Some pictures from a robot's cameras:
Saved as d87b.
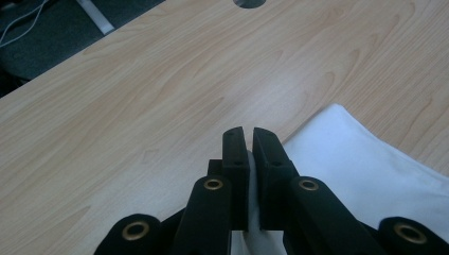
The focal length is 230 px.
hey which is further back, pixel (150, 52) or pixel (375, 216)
Pixel (150, 52)
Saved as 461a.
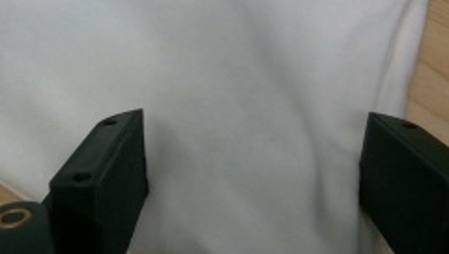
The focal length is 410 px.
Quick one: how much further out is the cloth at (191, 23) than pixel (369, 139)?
3.8 cm
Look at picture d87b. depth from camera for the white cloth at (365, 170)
21.5 cm
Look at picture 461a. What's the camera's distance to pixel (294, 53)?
12.3 cm
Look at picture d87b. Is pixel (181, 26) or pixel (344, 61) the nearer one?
Pixel (344, 61)
